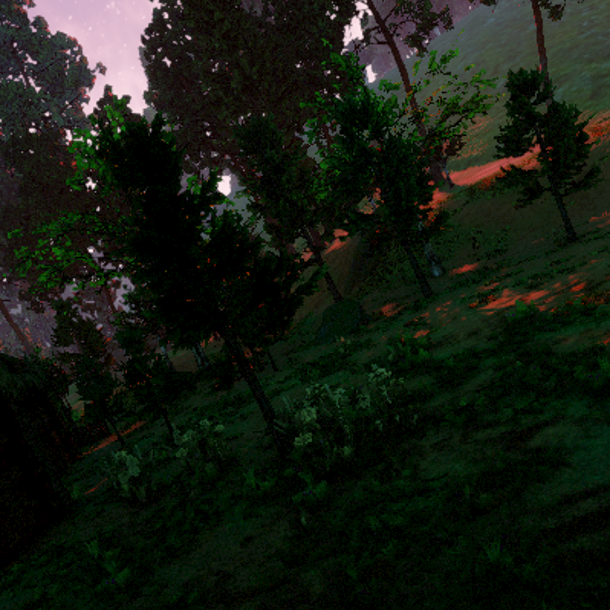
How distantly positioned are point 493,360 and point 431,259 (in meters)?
19.1

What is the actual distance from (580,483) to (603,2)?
83544 mm

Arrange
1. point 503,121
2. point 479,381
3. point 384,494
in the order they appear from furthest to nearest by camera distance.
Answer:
1. point 503,121
2. point 479,381
3. point 384,494

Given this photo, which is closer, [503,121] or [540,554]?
[540,554]

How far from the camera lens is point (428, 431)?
675cm

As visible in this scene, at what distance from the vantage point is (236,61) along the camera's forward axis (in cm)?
4900

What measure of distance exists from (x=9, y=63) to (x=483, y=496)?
9801cm

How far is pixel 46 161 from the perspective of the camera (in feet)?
187

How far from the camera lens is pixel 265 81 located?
171 ft

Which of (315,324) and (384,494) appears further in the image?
(315,324)

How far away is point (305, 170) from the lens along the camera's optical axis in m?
35.5

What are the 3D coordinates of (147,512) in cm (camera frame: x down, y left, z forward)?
(388, 294, 842)

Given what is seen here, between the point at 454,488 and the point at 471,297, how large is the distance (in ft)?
41.3

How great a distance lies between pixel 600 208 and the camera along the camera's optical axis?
24.1 metres

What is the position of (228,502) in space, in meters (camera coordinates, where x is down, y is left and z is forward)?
(3.22, 1.25, 7.48)

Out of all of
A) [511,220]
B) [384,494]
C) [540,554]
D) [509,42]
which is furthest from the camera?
[509,42]

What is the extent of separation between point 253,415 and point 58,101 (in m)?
82.4

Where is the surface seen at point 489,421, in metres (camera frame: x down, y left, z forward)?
(1.50, -2.31, 6.22)

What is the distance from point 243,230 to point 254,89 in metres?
47.3

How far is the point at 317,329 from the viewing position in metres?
24.1

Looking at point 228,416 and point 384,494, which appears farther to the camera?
point 228,416

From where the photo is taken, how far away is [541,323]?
9.50 m

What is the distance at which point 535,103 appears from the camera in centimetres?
1924
